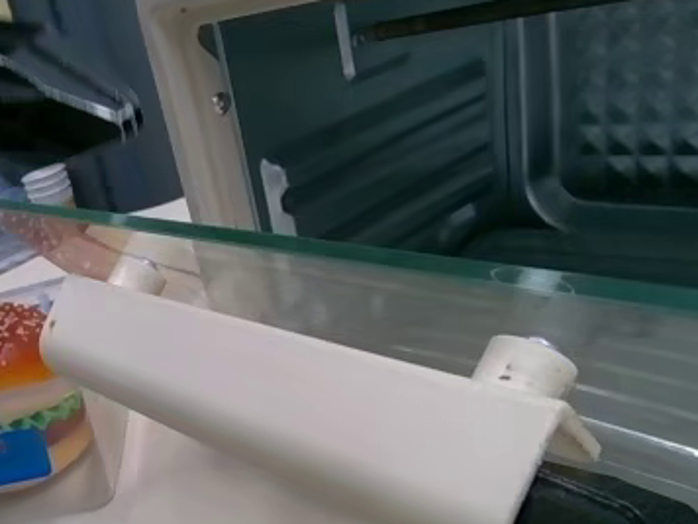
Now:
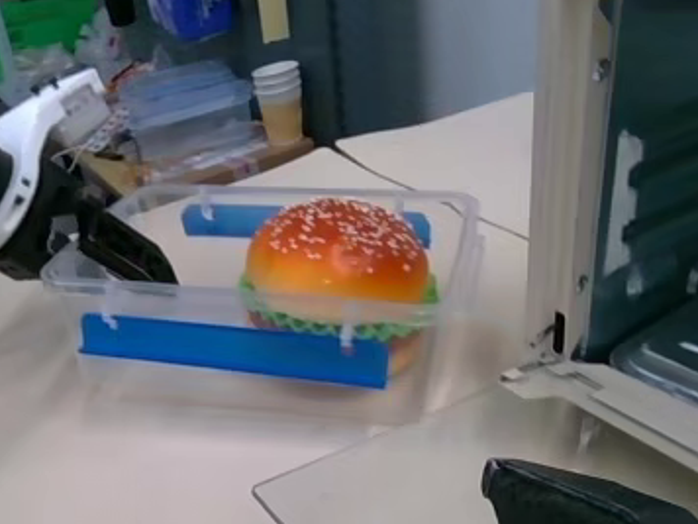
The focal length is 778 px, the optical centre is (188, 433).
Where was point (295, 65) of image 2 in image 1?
[61, 167]
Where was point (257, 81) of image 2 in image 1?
[28, 186]
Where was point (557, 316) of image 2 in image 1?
hidden
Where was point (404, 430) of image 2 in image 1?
[138, 492]
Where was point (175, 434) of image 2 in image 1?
out of view
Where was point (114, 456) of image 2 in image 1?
out of view
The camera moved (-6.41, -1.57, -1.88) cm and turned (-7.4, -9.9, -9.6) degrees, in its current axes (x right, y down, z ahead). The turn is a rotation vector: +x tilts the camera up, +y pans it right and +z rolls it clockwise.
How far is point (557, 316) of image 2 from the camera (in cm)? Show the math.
In image 1: hidden, so can't triangulate
Depth ≈ 31.5 cm
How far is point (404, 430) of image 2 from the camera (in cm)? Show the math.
In image 1: (138, 492)
Lens distortion: small
With the camera's turn undone = (138, 492) rotated by (7.4, 9.9, 9.6) degrees = (272, 394)
Parallax in x = 272 - 404 = -132 px
Pixels from centre = 272 - 188 = 84 px
Depth = (focal length * move right - pixels from centre * move ahead) / parallax = (778 * (-6.41) - 84 * (-1.88)) / (-132) = (-4986.98 - (-157.92)) / (-132) = -4829.06 / (-132) = 36.6 cm
